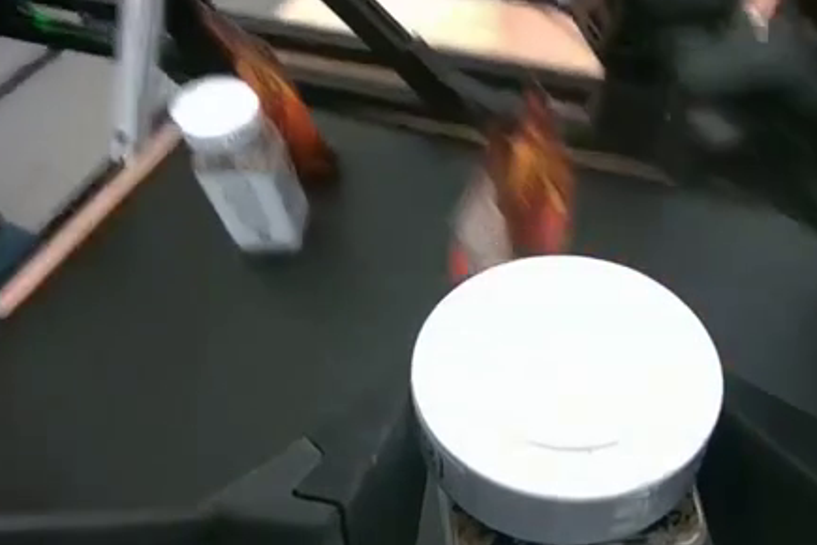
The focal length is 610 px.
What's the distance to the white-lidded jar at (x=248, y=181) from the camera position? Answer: 35.2 centimeters
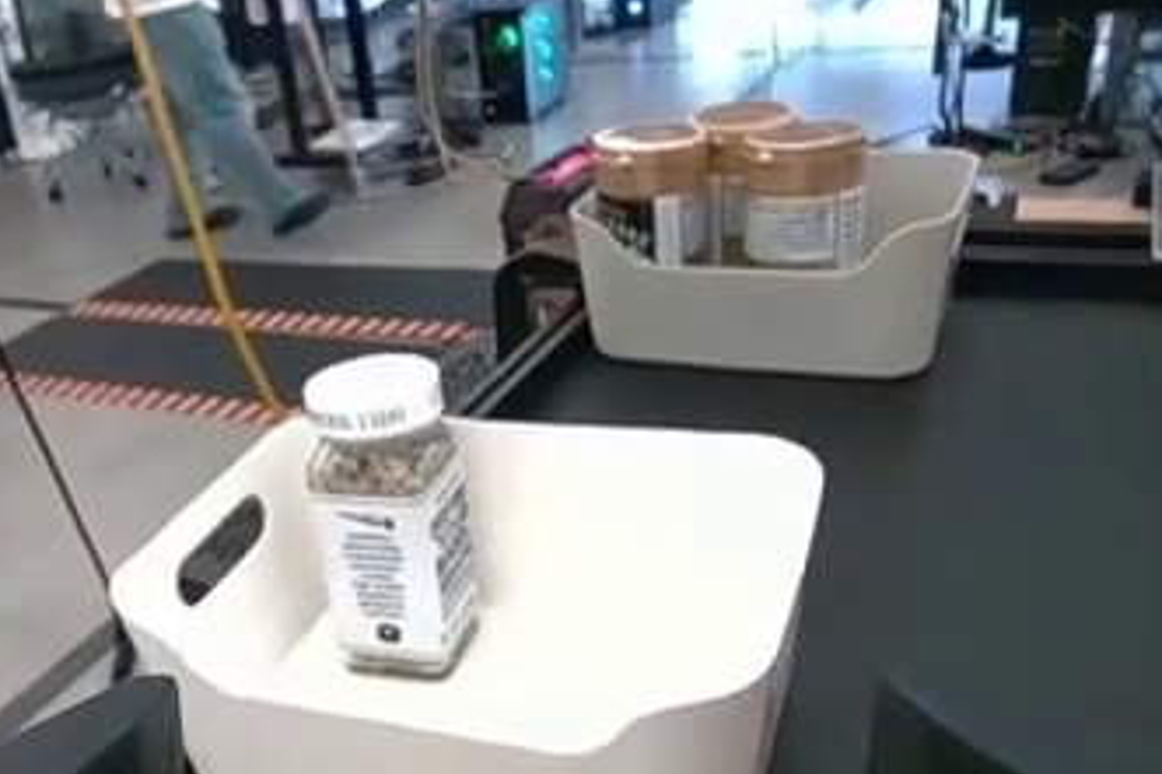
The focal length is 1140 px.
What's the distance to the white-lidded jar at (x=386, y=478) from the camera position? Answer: 37.6 centimeters
